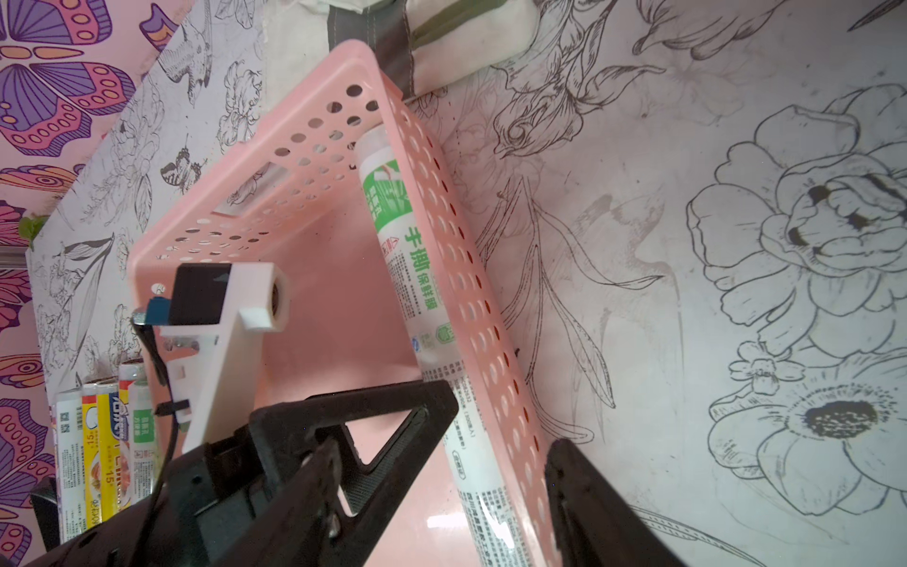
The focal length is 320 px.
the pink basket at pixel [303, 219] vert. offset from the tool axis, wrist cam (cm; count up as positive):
+1.0
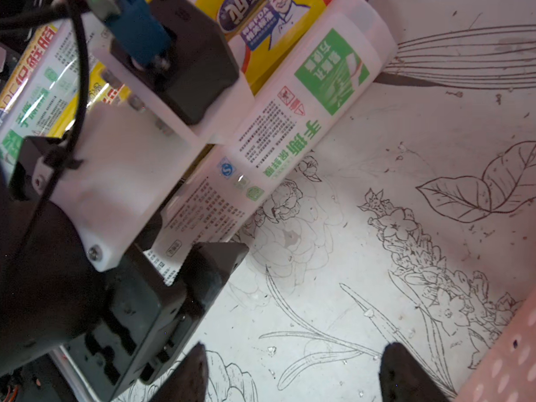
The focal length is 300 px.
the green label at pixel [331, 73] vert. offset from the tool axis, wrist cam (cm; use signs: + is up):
+7.0
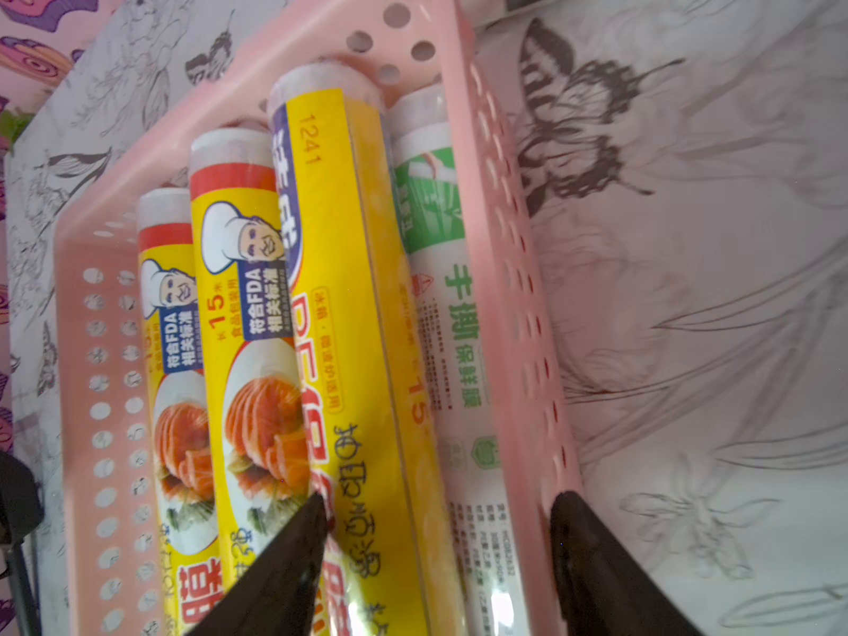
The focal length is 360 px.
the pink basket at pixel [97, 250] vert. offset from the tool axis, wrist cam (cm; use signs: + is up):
+2.8
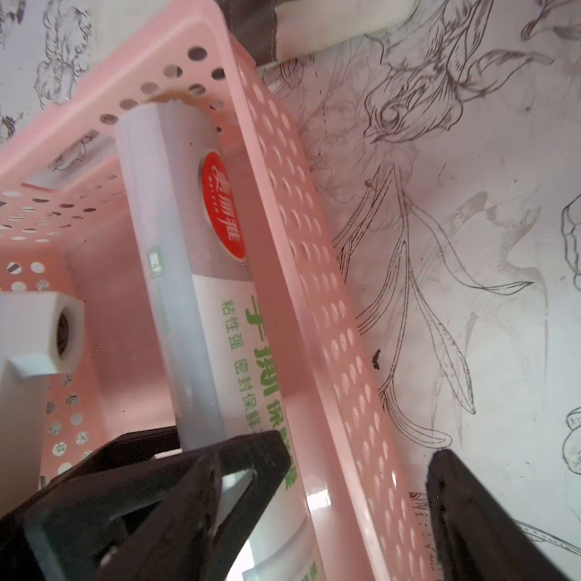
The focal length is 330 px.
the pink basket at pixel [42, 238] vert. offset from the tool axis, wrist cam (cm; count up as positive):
+0.6
